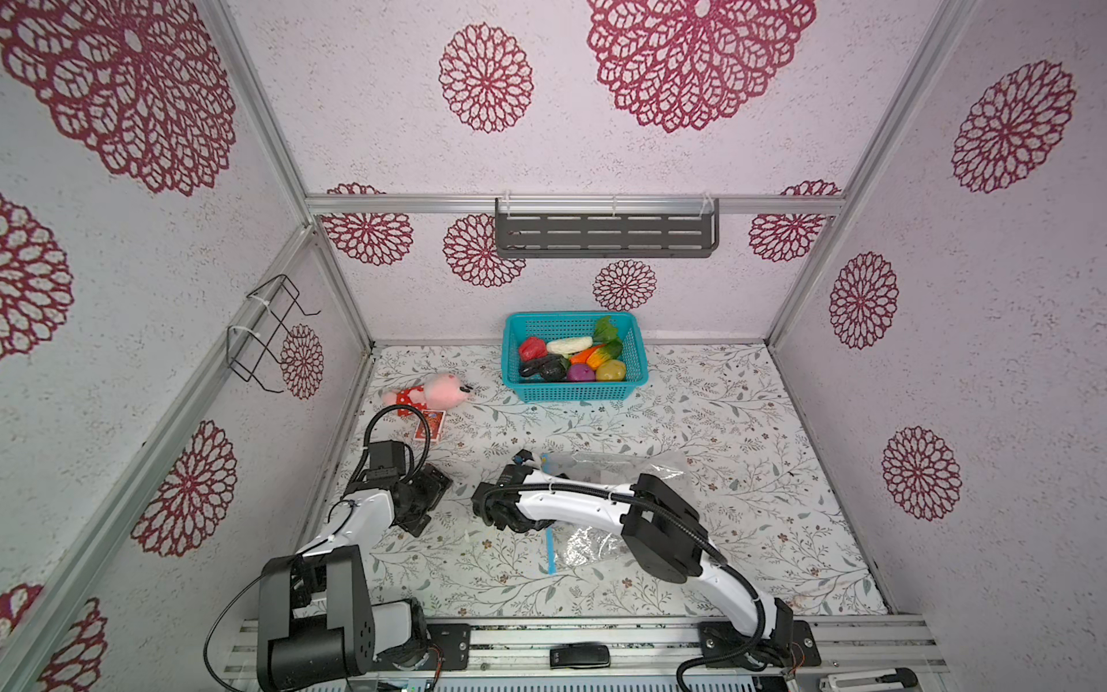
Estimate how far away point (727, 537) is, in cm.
88.1
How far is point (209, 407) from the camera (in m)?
0.669
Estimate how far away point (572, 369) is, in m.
1.106
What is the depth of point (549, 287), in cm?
114.1
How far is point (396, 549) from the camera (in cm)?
86.8
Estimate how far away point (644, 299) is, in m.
1.189
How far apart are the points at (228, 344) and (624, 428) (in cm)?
81.3
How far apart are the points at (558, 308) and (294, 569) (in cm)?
90.3
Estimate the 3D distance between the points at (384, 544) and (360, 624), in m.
0.466
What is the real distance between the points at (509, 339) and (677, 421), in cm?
47.2
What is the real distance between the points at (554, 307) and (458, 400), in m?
0.380
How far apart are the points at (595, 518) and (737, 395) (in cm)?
70.8
